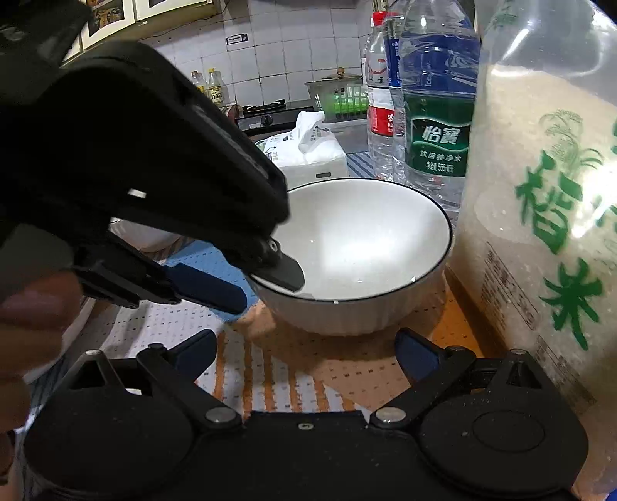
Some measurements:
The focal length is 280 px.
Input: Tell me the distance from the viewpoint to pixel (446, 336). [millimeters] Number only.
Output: 159
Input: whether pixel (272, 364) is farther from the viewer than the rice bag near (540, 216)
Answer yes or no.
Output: Yes.
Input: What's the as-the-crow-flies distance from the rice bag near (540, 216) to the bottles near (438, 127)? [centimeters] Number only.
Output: 13.1
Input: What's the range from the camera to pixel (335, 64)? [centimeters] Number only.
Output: 133.5
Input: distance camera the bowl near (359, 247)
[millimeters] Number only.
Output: 206
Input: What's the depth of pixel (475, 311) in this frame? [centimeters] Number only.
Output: 16.5
